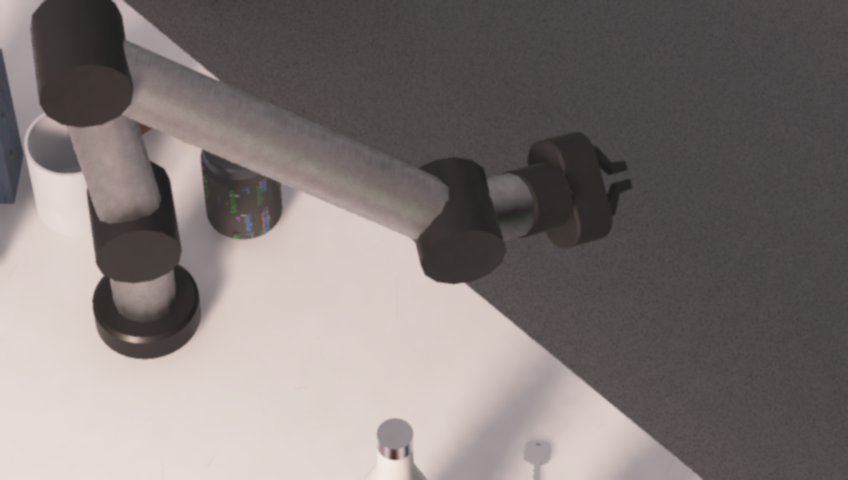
Tell me the distance from the viewpoint to the spot at (141, 262). roughly 6.9 feet
Is the spot at (15, 179) nearer the camera than the spot at (293, 119), or is it the reverse? the spot at (293, 119)
I want to know how far the key at (537, 455) is from the camera. roughly 7.0 feet
